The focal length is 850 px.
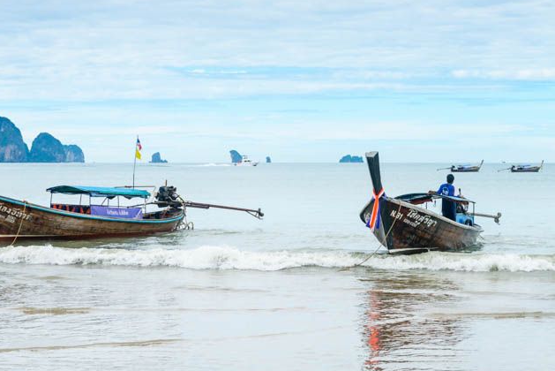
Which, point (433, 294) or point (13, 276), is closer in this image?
point (433, 294)

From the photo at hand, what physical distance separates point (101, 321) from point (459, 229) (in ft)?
39.5

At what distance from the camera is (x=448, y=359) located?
33.0 ft

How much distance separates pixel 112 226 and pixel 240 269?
9079 mm

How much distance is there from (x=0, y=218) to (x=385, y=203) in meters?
12.7

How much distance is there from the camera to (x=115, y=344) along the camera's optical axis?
36.4 ft

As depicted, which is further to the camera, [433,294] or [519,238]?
[519,238]

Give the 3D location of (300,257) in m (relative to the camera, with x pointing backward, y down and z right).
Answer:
(-22.75, 1.93, 0.62)

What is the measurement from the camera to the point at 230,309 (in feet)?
48.2

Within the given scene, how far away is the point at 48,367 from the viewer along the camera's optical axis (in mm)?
9623

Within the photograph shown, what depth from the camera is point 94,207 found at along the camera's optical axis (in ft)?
97.8

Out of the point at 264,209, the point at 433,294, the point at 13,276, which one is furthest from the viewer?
the point at 264,209

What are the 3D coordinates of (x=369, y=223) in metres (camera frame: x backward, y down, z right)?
(-20.52, 0.91, 2.22)

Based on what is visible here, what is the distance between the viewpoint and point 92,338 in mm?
11577

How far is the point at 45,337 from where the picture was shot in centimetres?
1166

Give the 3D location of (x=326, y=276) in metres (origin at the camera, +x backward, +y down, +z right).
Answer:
(-20.30, 2.17, 1.16)

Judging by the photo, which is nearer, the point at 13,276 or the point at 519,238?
the point at 13,276

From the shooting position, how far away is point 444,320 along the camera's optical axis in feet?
44.1

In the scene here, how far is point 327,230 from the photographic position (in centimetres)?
3673

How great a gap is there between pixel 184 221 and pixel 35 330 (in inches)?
930

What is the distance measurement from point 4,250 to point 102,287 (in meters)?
7.88

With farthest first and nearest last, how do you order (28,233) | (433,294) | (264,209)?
1. (264,209)
2. (28,233)
3. (433,294)

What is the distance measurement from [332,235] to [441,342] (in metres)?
23.2
